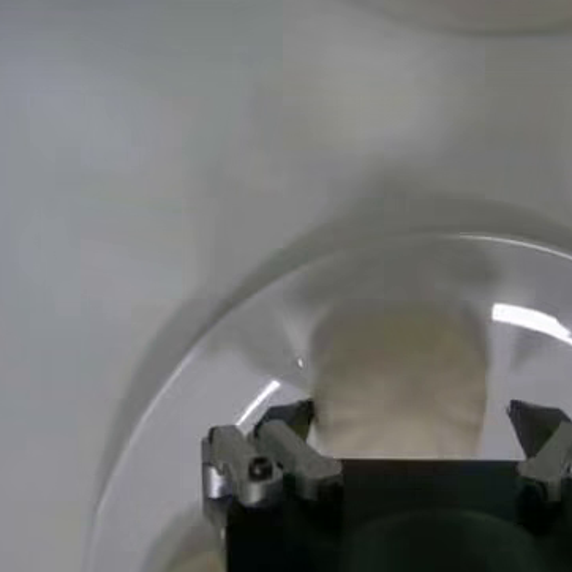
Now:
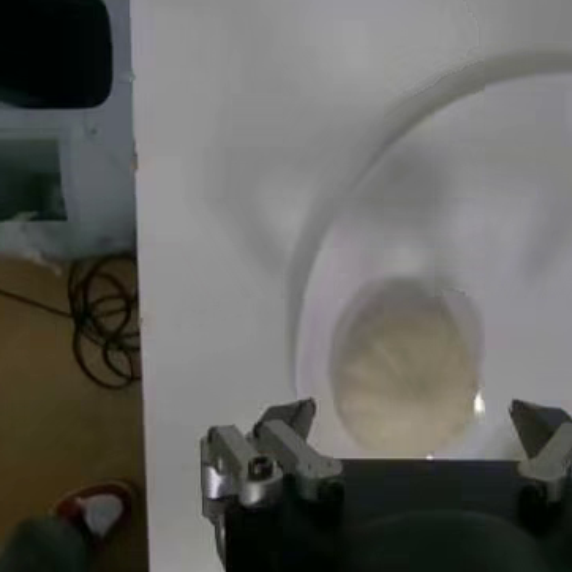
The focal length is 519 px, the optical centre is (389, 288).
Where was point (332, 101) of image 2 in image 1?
[140, 270]
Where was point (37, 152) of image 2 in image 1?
out of view
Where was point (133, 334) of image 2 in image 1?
hidden
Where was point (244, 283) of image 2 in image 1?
[34, 504]
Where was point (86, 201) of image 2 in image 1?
out of view
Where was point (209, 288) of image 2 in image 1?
out of view
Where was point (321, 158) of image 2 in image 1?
[128, 341]
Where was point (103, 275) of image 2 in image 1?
hidden
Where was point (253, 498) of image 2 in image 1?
on the gripper
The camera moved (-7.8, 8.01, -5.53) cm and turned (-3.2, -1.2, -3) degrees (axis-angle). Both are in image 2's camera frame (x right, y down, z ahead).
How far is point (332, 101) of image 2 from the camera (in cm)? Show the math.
In image 1: (140, 270)
Lens distortion: small
Without the rotation = (140, 270) rotated by (3.2, 1.2, 3) degrees = (154, 229)
Shift in x = 154 - 332 = -178 px
Pixels from centre = 154 - 389 = -235 px
Depth = (focal length · move right - pixels from centre · move ahead) / shift = (519 · (-7.8) - (-235) · (-5.53)) / (-178) = (-4048.2 - 1299.55) / (-178) = -5347.75 / (-178) = 30.0 cm
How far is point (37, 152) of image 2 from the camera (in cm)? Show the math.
In image 1: out of view, so can't triangulate
Depth by eye ≈ 78.8 cm
